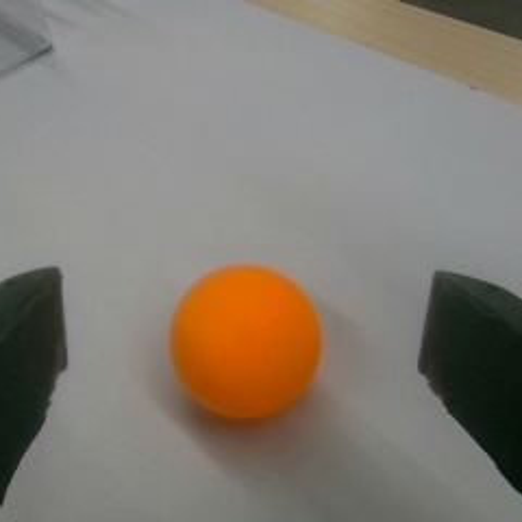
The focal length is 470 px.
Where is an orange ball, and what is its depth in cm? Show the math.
Pixel: (246, 338)
Edge pixels: (170, 341), (320, 341)
Size in the image = 320 − 170 = 150 px
Actual size ≈ 3.9 cm
Depth = focal length × actual size ÷ size in the image = 470 × 3.9 ÷ 150 = 12.2 cm
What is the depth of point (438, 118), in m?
0.21
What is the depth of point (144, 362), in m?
0.15
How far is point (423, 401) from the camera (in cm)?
13.6
